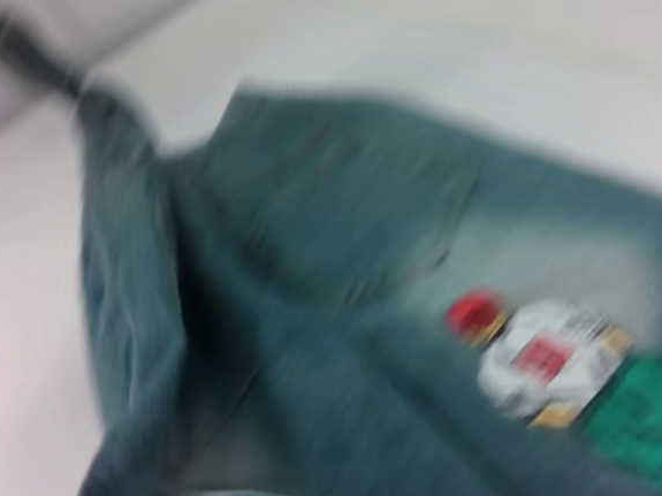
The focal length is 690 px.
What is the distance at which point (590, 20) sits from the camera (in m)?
0.507

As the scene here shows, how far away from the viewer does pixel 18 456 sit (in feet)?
1.288

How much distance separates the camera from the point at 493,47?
53.0cm

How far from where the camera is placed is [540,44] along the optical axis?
1.670ft

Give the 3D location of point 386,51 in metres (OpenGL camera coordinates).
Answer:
(0.046, 0.164, -0.584)

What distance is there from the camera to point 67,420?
1.315ft

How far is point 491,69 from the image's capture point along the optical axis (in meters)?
0.513

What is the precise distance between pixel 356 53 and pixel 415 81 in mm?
85

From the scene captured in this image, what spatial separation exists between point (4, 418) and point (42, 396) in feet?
0.081

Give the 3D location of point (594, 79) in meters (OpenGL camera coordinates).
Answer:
(0.173, 0.111, -0.458)

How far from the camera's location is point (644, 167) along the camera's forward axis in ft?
1.273

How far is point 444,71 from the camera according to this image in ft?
1.748

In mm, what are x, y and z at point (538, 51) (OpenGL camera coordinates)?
(150, 142, -504)

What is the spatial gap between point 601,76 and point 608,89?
0.015m

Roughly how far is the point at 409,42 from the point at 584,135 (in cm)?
20.6

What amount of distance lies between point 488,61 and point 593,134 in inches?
4.94

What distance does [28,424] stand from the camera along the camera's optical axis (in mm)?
410
